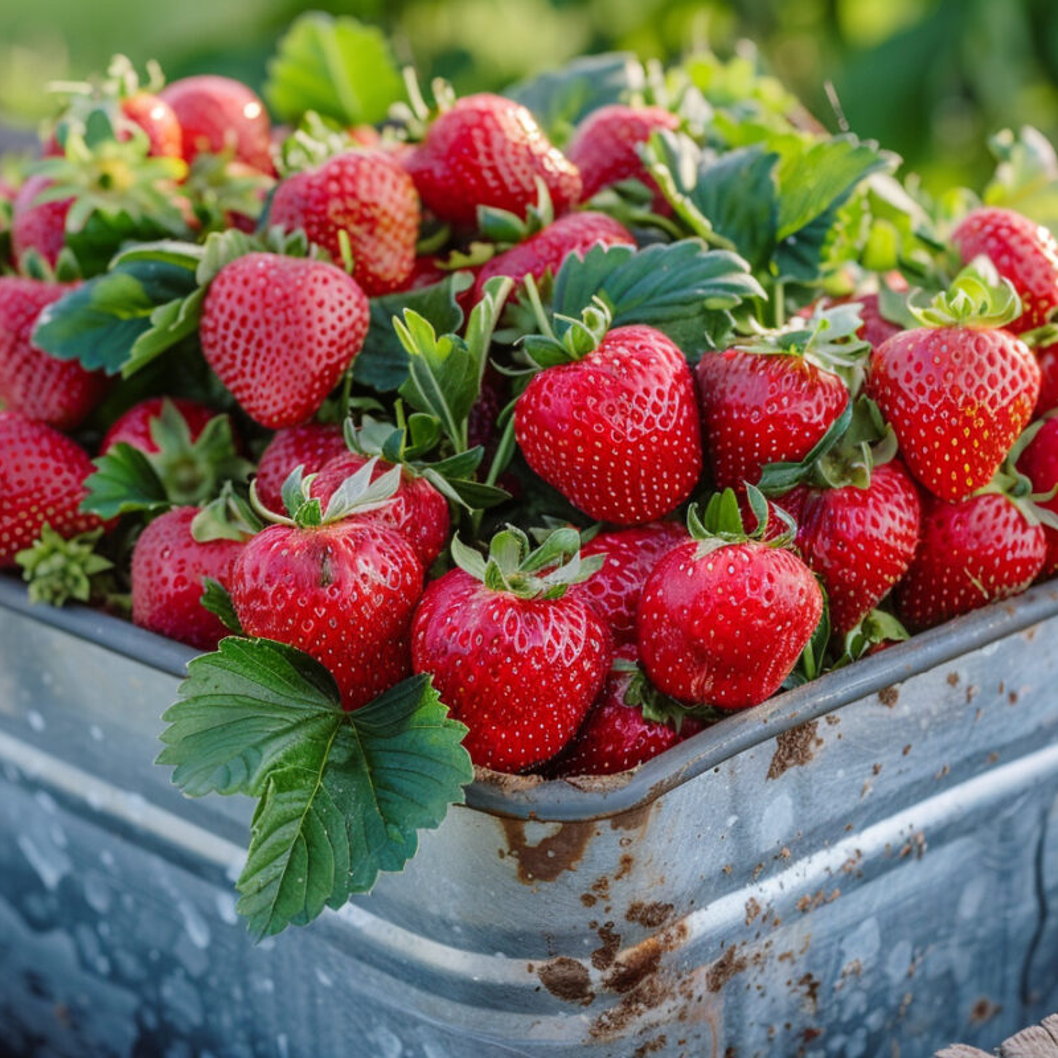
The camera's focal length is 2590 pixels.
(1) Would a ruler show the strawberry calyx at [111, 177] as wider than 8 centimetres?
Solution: no
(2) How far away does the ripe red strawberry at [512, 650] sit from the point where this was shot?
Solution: 47 centimetres
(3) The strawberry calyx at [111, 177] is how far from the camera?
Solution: 59 centimetres
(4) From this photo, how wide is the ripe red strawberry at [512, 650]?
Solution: 4 centimetres
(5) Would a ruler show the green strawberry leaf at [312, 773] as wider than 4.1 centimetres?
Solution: yes
